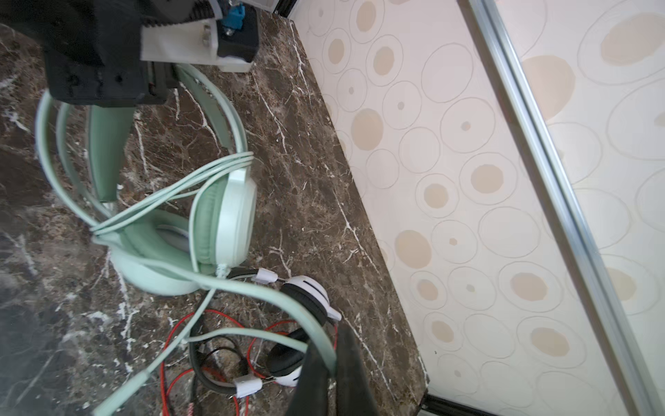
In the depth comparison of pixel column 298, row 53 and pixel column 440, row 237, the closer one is pixel column 440, row 237.
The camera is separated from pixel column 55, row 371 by 26.4 centimetres.
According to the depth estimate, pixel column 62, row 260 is 28.8 centimetres from the camera.
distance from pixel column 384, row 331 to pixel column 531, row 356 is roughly 31.6 centimetres
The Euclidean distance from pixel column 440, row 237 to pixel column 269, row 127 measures 48.9 centimetres.
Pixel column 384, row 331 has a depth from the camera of 62.2 centimetres.
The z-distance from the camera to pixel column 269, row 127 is 55.3 centimetres.
